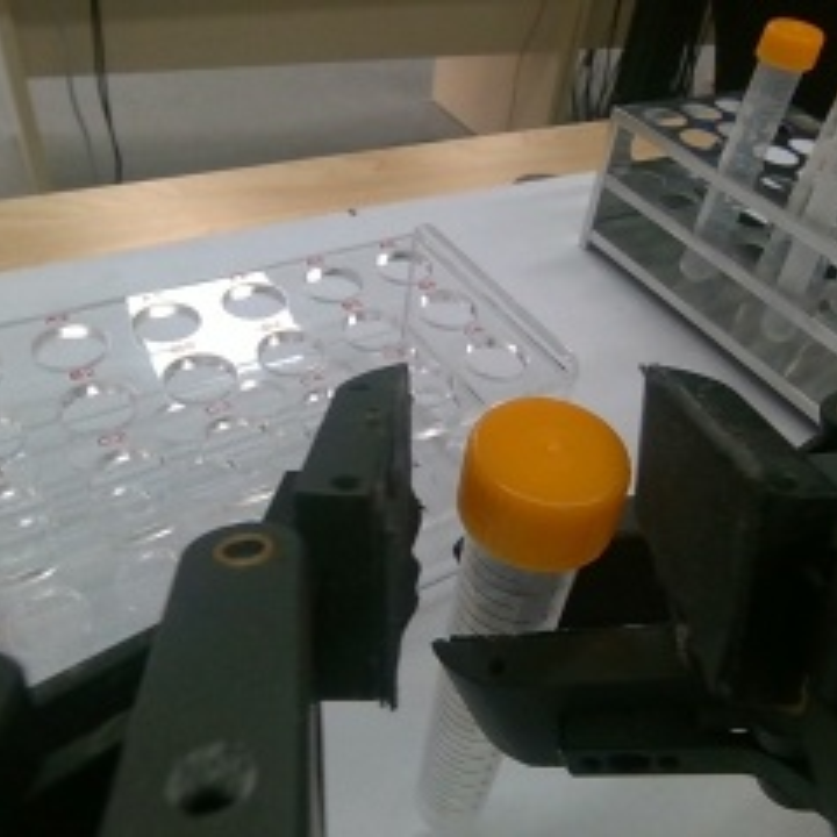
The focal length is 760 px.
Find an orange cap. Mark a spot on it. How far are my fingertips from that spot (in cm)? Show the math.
Where the fingertips would meet: at (516, 432), depth: about 11.2 cm
Orange cap: at (545, 476), depth: about 9.7 cm
Ahead = object depth - fingertip depth = 9.7 - 11.2 = -1.5 cm
Right of the fingertips: about 0.2 cm
Down from the fingertips: about 0.5 cm
Straight-line distance = sqrt(ahead^2 + right^2 + down^2) = sqrt((-1.5)^2 + 0.2^2 + 0.5^2) = 1.6 cm
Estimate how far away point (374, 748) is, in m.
0.19
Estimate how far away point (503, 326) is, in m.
0.21
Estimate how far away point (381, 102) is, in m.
2.25
